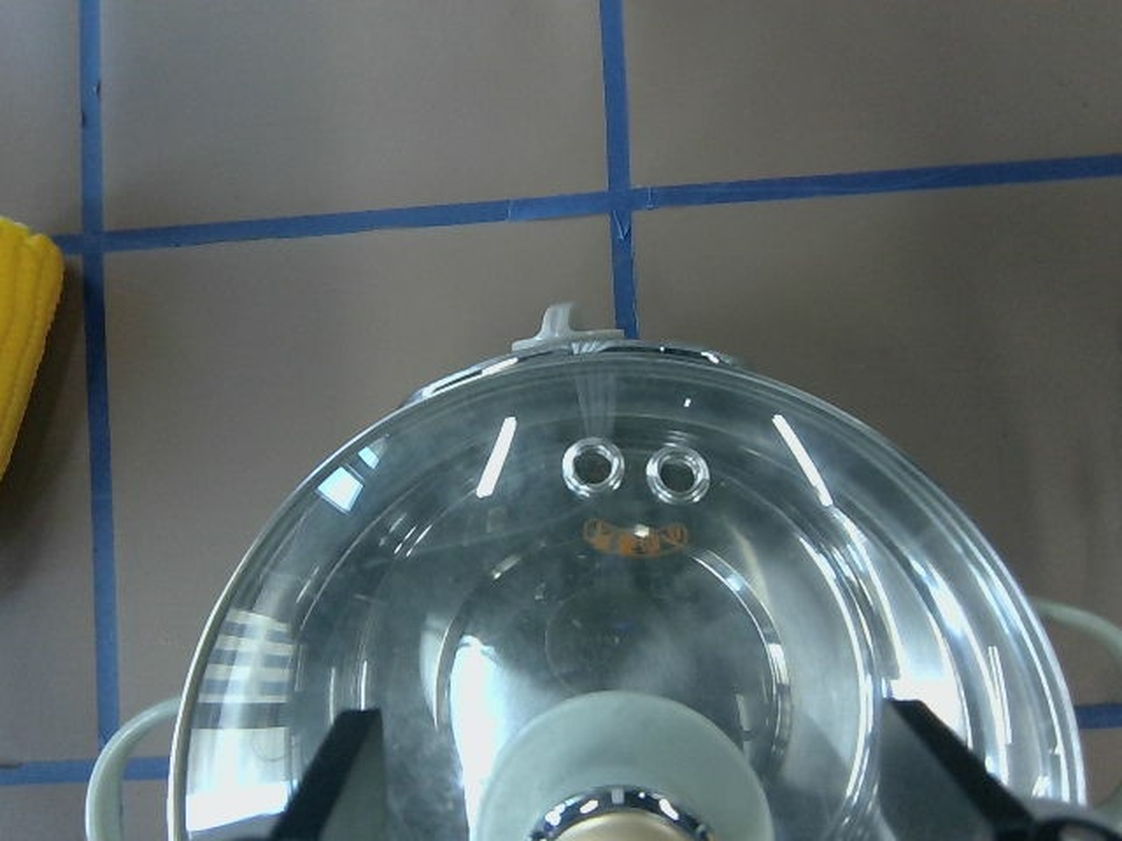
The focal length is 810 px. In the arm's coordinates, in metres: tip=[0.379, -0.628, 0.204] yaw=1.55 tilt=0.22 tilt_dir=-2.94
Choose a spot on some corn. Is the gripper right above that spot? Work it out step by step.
Corn: pixel (28, 254)
Where the gripper would land: (624, 695)
Gap right in the image: about -0.244 m
Gap up in the image: about 0.152 m
Image right, in the arm's axes = (cos(yaw), sin(yaw)) = (cos(1.55), sin(1.55)) = (0.021, 1.000)
Image up, in the arm's axes = (-sin(yaw), cos(yaw)) = (-1.000, 0.021)
Move = gap right * image right + gap up * image up = -0.244 * (0.021, 1.000) + 0.152 * (-1.000, 0.021) = (-0.157, -0.241) m
Target = tip + move = (0.379, -0.628) + (-0.157, -0.241) = (0.222, -0.869) m
Distance to move = sqrt((-0.157)^2 + (-0.241)^2) = 0.288 m
Lined up (within 0.02 m)? 0.288 >= 0.02, so no
